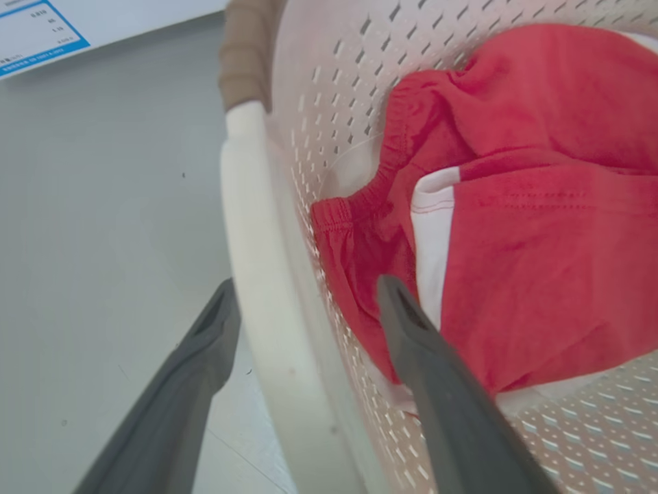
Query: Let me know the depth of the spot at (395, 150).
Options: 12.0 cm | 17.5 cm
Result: 17.5 cm
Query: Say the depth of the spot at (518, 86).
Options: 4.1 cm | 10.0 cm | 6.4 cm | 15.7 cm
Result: 15.7 cm
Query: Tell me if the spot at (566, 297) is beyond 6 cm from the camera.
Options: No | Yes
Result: Yes
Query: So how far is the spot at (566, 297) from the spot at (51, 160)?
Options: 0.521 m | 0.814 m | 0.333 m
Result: 0.333 m
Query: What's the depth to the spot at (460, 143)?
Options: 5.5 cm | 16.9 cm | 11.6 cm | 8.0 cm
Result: 16.9 cm
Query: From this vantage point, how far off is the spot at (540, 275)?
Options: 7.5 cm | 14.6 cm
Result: 14.6 cm
